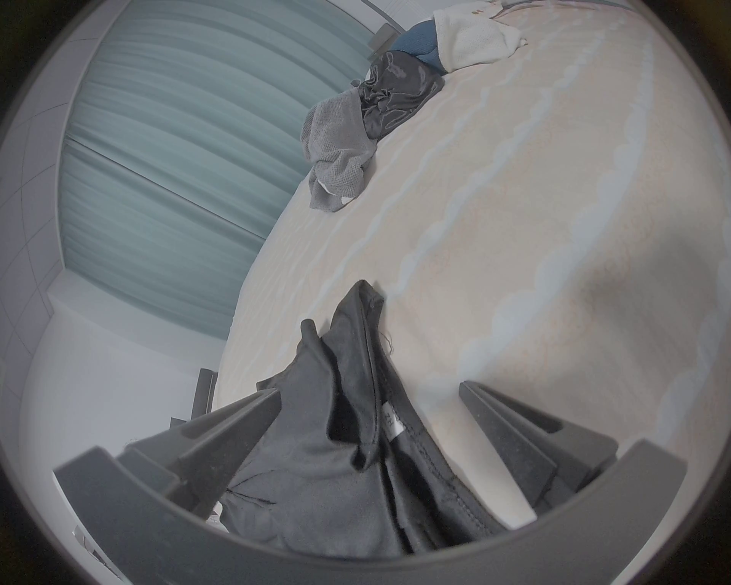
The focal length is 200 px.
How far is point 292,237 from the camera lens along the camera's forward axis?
48.6cm

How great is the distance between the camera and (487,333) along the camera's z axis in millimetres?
84

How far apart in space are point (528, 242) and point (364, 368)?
11.8 centimetres

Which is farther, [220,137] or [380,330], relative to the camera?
[220,137]

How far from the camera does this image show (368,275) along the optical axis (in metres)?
0.173

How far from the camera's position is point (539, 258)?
0.244ft

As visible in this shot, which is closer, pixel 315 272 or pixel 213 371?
pixel 315 272

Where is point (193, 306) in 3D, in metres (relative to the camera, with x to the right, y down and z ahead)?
(-1.795, 0.143, 1.670)

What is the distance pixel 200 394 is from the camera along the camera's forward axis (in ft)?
5.218

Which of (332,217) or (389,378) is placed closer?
(389,378)

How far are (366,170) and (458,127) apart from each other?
0.163 metres

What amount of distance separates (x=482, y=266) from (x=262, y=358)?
0.360m

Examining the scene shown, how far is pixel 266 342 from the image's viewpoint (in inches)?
13.01

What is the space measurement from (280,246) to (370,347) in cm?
55.9

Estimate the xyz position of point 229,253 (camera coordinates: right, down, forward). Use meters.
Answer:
(-1.130, -0.322, 1.429)

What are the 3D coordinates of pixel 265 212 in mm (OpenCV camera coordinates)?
(-740, -594, 1315)

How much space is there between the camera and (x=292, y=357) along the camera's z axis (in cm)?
23.0

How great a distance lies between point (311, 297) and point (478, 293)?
20.1 centimetres

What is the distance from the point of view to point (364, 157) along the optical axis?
25.6 centimetres

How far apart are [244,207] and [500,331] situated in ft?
5.322

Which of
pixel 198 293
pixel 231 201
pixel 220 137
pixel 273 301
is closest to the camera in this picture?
pixel 273 301

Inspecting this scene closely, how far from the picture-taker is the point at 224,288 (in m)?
1.659

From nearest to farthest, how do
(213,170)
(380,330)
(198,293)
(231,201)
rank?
(380,330) < (213,170) < (231,201) < (198,293)
